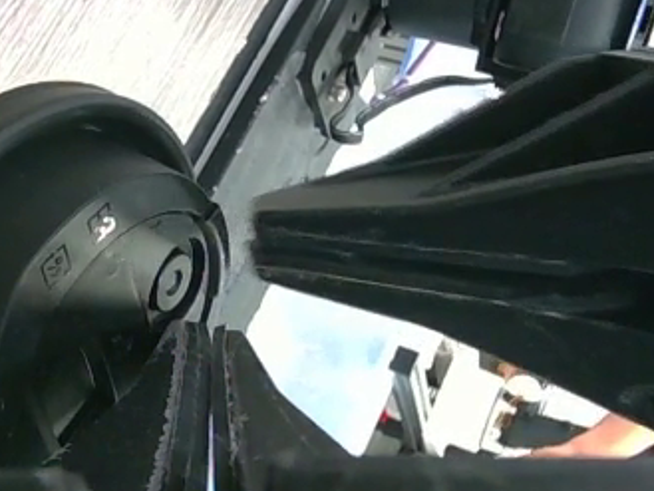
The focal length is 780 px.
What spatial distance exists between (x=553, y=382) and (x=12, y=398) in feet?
0.277

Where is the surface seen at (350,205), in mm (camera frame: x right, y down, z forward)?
(4, -7, 143)

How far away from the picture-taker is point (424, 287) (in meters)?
0.139

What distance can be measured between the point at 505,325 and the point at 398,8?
1.123 ft

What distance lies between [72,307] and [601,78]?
4.37 inches

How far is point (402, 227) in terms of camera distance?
13.8cm

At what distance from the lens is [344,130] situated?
0.475m

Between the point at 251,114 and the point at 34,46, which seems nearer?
the point at 34,46

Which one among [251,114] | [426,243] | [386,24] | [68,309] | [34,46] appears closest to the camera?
[68,309]

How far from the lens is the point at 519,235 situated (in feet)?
0.416

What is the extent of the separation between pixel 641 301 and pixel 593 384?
15 mm

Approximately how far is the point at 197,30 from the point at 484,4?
17.3 cm

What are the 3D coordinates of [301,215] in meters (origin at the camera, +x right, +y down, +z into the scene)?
(-0.005, -0.006, 0.148)

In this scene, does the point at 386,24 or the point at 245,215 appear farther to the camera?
the point at 386,24

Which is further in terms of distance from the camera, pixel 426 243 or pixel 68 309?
pixel 426 243

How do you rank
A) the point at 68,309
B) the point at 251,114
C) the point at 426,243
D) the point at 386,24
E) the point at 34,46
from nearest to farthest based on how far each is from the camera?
1. the point at 68,309
2. the point at 426,243
3. the point at 34,46
4. the point at 251,114
5. the point at 386,24

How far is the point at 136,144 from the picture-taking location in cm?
13.2

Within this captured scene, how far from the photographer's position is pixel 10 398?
10.2 centimetres

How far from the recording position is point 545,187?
123 millimetres

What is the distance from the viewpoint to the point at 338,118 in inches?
18.01

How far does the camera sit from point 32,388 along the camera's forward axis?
0.107 meters

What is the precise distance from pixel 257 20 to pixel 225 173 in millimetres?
72

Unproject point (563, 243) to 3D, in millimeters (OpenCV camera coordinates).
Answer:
(35, 0, 123)
